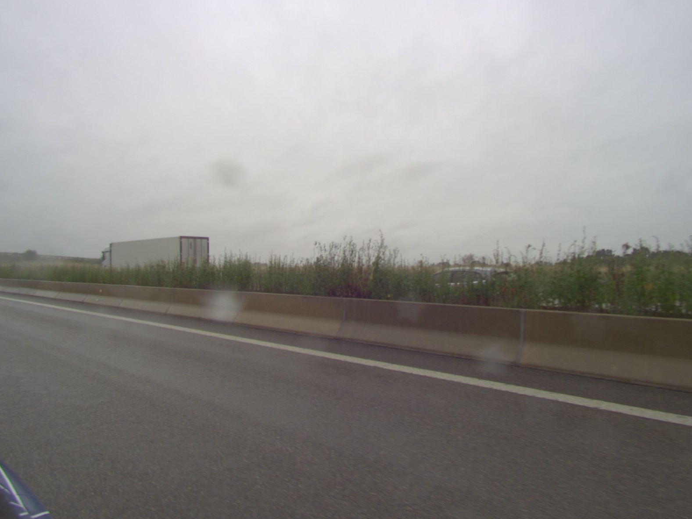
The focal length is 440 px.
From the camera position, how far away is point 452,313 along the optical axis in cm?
705

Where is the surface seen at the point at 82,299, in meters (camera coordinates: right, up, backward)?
(-10.75, -1.60, -18.02)

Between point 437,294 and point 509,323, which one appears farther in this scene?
point 437,294

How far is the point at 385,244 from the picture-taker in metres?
9.41

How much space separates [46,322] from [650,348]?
45.8 ft

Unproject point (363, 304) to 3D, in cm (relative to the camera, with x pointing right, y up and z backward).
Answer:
(33, -84, -839)

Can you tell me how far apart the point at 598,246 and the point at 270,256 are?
8285 millimetres

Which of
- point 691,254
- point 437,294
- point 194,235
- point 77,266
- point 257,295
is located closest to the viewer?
point 691,254

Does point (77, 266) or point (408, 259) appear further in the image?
point (77, 266)

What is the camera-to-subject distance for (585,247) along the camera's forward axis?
22.0 feet

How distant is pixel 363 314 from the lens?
326 inches

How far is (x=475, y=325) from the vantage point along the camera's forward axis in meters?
6.81

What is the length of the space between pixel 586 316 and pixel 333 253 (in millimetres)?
5524

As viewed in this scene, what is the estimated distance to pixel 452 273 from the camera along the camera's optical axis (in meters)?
8.21

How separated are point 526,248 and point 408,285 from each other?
2.56 metres

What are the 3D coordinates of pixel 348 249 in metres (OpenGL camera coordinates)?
(0.05, 0.22, -10.22)

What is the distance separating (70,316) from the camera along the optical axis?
44.3 ft

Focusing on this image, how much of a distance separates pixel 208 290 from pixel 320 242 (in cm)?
496

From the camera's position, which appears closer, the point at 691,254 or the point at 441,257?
the point at 691,254

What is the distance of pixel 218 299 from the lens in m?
11.6

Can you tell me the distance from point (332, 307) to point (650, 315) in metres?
5.34

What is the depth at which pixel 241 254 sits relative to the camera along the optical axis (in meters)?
12.4

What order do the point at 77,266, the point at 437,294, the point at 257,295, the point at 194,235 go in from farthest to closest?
the point at 194,235
the point at 77,266
the point at 257,295
the point at 437,294
